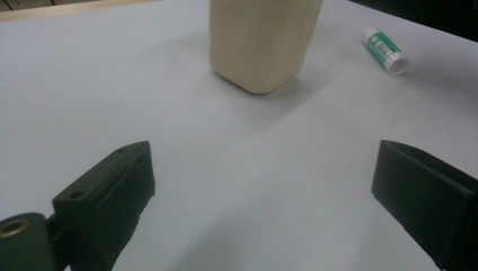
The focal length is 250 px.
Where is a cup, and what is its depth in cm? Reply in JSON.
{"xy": [262, 38], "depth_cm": 19.6}
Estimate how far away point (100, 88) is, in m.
0.226
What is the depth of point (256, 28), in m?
0.192
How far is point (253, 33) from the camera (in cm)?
19.5
